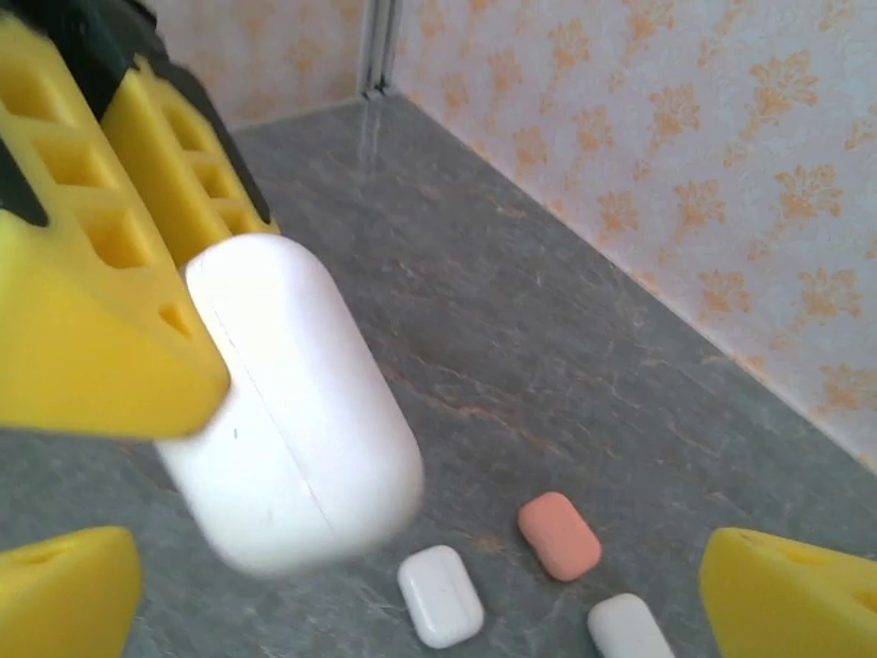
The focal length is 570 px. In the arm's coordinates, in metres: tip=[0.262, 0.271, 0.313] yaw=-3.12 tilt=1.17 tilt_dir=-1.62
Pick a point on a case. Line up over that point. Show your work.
Case: pixel (298, 412)
Going straight down, the gripper lands: below the picture
Error right in the picture ≈ -0.023 m
Error up in the picture ≈ 0.017 m
Picture right, in the arm's axes = (cos(yaw), sin(yaw)) = (cos(-3.12), sin(-3.12)) = (-1.000, -0.022)
Picture up, in the arm's axes = (-sin(yaw), cos(yaw)) = (0.022, -1.000)
Move = error right × picture right + error up × picture up = -0.023 × (-1.000, -0.022) + 0.017 × (0.022, -1.000) = (0.023, -0.016) m
Target = tip + move = (0.262, 0.271) + (0.023, -0.016) = (0.285, 0.255) m
Length of the move = √(0.023² + (-0.016)²) = 0.028 m
Already lined up (within 0.02 m)? 0.028 ≥ 0.02, so no
